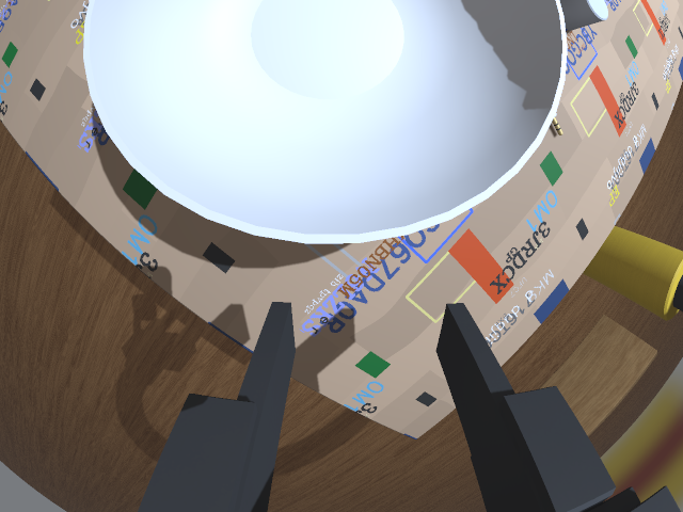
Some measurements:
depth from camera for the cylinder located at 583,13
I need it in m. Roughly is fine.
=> 0.10m
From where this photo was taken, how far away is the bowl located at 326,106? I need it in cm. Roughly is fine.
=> 13cm
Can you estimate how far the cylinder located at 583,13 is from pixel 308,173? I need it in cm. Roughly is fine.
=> 20cm
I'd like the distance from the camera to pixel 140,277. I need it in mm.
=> 908mm
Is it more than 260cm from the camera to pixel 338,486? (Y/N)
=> N
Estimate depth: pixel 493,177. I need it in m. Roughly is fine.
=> 0.10m
